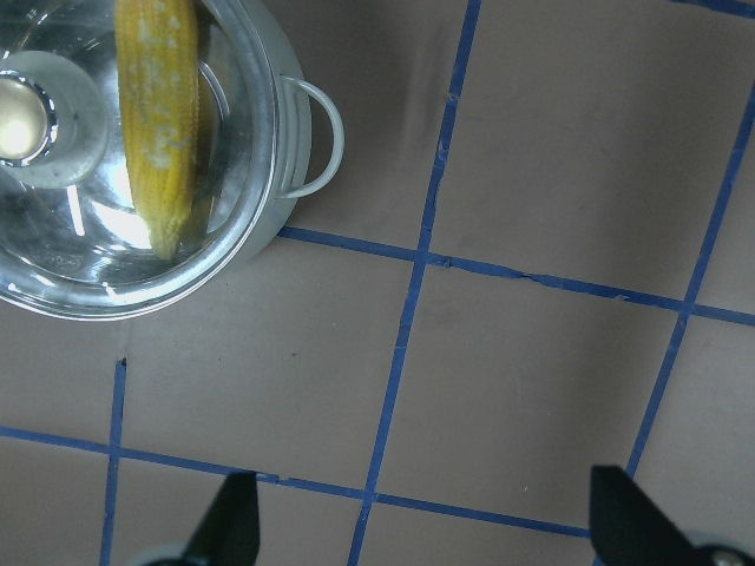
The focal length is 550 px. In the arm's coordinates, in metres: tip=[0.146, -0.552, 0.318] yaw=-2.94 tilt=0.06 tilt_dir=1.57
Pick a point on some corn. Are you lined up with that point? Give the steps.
Corn: pixel (156, 30)
Going straight down, the gripper lands at: (399, 285)
Gap right in the image ≈ -0.150 m
Gap up in the image ≈ 0.186 m
Image right, in the arm's axes = (cos(yaw), sin(yaw)) = (cos(-2.94), sin(-2.94)) = (-0.980, -0.200)
Image up, in the arm's axes = (-sin(yaw), cos(yaw)) = (0.200, -0.980)
Move = gap right · image right + gap up · image up = -0.150 · (-0.980, -0.200) + 0.186 · (0.200, -0.980) = (0.184, -0.152) m
Target = tip + move = (0.146, -0.552) + (0.184, -0.152) = (0.330, -0.704) m
Distance to move = √(0.184² + (-0.152)²) = 0.239 m
Lined up (within 0.02 m)? 0.239 ≥ 0.02, so no
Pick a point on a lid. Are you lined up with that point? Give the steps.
Lid: pixel (83, 256)
Going straight down, the gripper lands at: (399, 285)
Gap right in the image ≈ -0.213 m
Gap up in the image ≈ 0.043 m
Image right, in the arm's axes = (cos(yaw), sin(yaw)) = (cos(-2.94), sin(-2.94)) = (-0.980, -0.200)
Image up, in the arm's axes = (-sin(yaw), cos(yaw)) = (0.200, -0.980)
Move = gap right · image right + gap up · image up = -0.213 · (-0.980, -0.200) + 0.043 · (0.200, -0.980) = (0.217, 0.000) m
Target = tip + move = (0.146, -0.552) + (0.217, 0.000) = (0.363, -0.552) m
Distance to move = √(0.217² + 0.000²) = 0.217 m
Lined up (within 0.02 m)? 0.217 ≥ 0.02, so no
